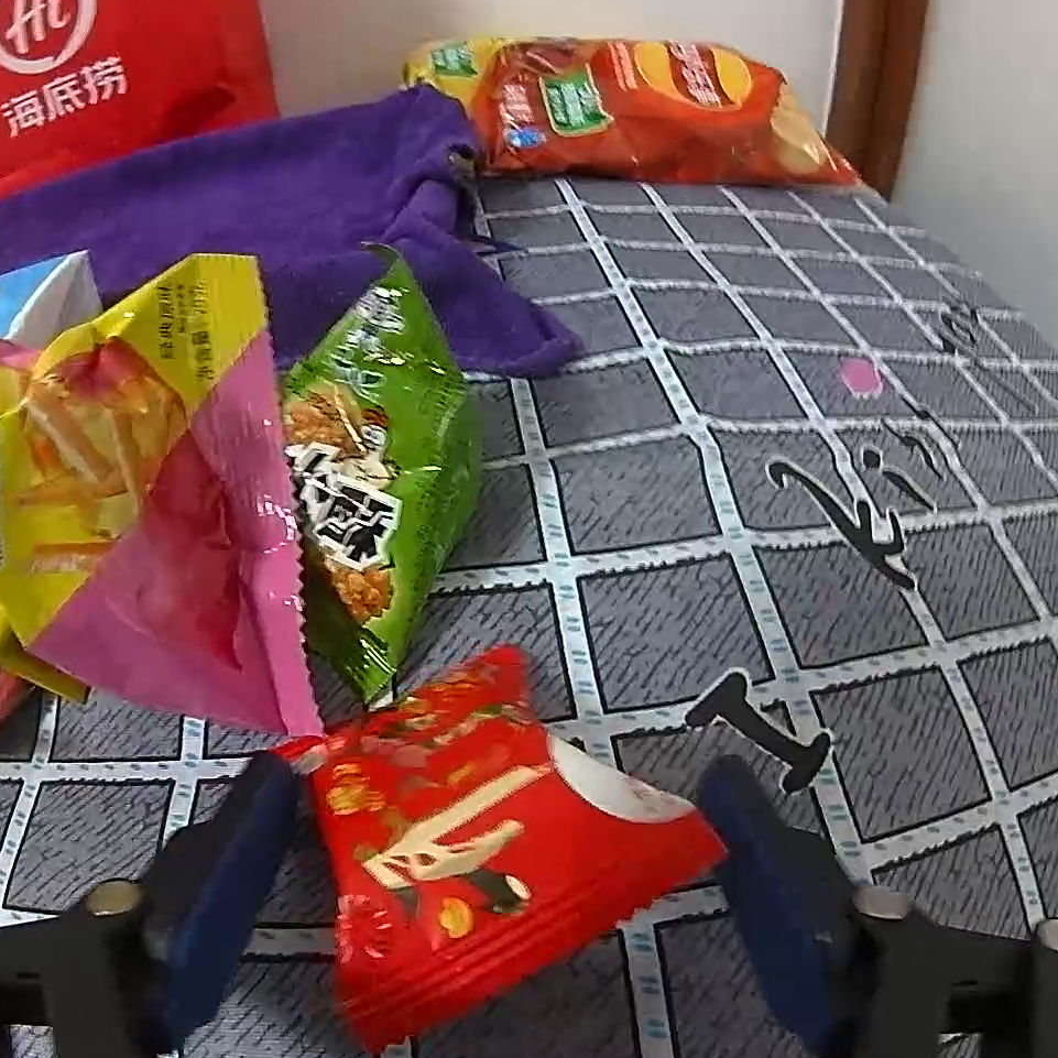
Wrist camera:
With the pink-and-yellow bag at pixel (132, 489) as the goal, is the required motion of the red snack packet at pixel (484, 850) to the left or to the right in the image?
Left.
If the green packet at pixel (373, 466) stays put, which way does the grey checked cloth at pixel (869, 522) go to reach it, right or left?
Left.
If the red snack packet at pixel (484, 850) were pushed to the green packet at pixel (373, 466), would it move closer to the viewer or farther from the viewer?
Farther.
